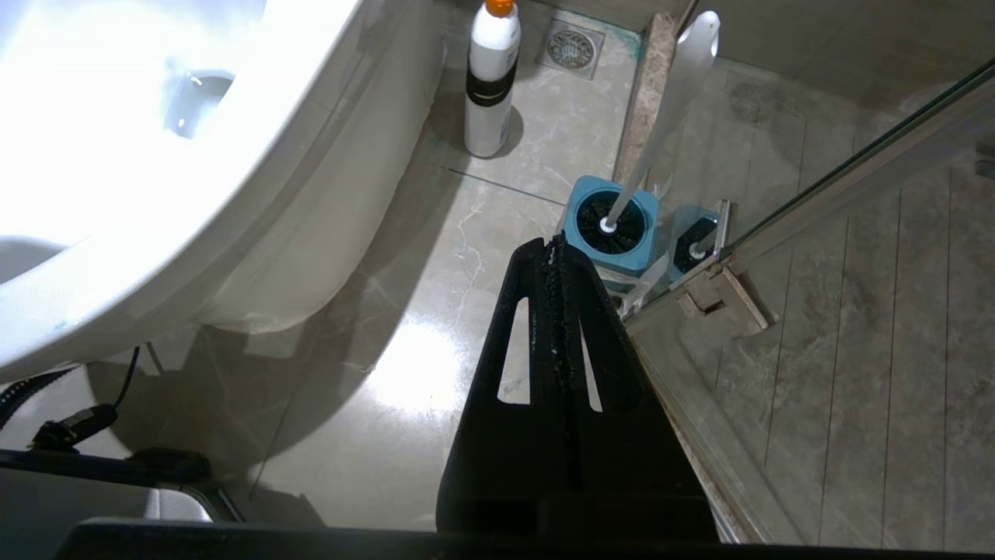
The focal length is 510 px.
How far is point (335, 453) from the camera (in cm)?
62.9
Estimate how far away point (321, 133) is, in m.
0.368
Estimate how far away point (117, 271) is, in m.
0.278
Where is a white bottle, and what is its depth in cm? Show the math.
Pixel: (489, 78)
Endpoints: (466, 74), (513, 81)
Size in pixels = √((513 − 466)² + (81 − 74)²) = 48 px
Real size ≈ 5.7 cm
Distance from the camera = focal length × real size / size in pixels = 510 × 5.7 / 48 = 60.6 cm
